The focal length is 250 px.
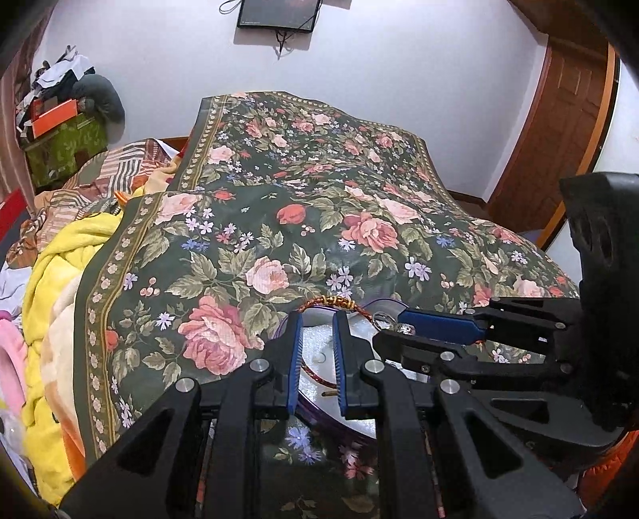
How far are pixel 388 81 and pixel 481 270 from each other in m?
1.462

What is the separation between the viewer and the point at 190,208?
0.225m

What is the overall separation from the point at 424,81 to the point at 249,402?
177.3 cm

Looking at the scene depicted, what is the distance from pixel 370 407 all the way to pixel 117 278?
0.719 ft

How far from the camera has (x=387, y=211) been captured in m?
0.273

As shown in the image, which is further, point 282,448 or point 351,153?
point 351,153

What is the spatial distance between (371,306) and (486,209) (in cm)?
242.0

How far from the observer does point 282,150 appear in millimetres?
534

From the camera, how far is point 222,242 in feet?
0.693

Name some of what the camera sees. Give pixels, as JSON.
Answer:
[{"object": "wooden door", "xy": [559, 128]}, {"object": "red cord", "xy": [316, 377]}]

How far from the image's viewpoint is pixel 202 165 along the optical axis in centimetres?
40.0

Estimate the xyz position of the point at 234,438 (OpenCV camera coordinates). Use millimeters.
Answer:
(-22, 46, 47)

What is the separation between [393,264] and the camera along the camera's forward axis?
0.210m

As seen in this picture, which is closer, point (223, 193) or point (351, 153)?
point (223, 193)

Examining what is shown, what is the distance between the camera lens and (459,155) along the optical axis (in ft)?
5.392

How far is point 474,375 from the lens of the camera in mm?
76

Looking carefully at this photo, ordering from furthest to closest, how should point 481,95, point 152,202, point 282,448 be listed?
point 481,95 > point 152,202 > point 282,448

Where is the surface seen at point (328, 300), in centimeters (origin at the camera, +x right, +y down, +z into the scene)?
(0.5, 2.7, 15.0)
